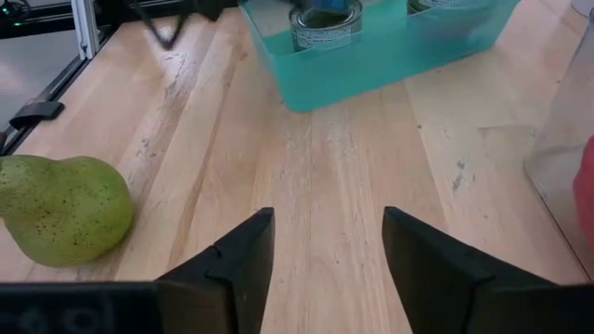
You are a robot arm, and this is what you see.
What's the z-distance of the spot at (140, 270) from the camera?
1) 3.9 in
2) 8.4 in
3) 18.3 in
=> 2) 8.4 in
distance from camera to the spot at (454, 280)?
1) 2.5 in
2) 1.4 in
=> 1) 2.5 in
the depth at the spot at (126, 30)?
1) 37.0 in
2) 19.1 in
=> 2) 19.1 in
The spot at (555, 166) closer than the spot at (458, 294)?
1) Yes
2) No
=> 2) No
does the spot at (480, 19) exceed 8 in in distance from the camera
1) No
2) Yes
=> 2) Yes
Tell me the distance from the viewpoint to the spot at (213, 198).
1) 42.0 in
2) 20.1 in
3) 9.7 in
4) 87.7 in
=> 3) 9.7 in
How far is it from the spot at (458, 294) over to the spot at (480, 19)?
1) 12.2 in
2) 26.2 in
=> 1) 12.2 in
